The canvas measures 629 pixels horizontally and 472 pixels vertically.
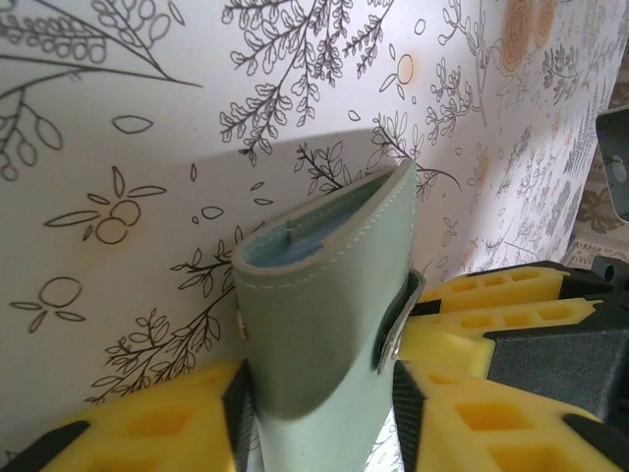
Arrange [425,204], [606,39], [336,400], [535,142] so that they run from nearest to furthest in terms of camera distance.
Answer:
[336,400] → [425,204] → [535,142] → [606,39]

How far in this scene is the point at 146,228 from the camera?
7.2 centimetres

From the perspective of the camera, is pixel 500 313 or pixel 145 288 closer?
pixel 145 288

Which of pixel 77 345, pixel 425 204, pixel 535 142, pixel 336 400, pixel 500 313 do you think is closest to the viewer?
pixel 77 345

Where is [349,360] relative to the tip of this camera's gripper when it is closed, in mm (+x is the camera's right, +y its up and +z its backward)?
(6, 2, -7)

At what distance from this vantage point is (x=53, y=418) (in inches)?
2.70

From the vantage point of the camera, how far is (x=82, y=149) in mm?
60

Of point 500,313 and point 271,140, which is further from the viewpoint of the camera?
point 500,313

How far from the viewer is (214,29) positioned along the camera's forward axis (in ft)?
0.232

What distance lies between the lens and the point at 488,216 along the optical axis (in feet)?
0.728

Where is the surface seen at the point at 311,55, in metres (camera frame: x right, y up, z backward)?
(-0.002, 0.043, -0.090)

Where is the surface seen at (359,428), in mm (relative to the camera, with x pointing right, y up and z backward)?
(14, -63, -125)

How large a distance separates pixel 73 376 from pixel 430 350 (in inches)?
4.01

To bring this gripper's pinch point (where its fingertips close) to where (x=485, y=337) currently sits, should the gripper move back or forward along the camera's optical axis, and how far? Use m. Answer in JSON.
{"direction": "forward", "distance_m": 0.022}

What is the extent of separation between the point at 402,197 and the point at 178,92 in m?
0.066

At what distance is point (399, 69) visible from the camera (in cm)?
11.7

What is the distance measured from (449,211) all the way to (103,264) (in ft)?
0.488

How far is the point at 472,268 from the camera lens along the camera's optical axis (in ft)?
0.746

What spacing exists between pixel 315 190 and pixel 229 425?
0.198 ft

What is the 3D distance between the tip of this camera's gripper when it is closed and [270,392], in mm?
14

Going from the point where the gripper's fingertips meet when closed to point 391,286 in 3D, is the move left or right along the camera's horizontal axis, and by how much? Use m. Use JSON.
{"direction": "right", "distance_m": 0.021}

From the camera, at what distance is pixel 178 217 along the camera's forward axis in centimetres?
7.6

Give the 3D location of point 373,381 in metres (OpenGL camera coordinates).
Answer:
(0.019, -0.048, -0.126)

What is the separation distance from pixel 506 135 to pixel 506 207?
57 millimetres

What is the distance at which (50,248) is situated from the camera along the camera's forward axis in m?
0.061

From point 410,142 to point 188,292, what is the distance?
9.1cm

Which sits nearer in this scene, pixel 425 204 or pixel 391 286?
pixel 391 286
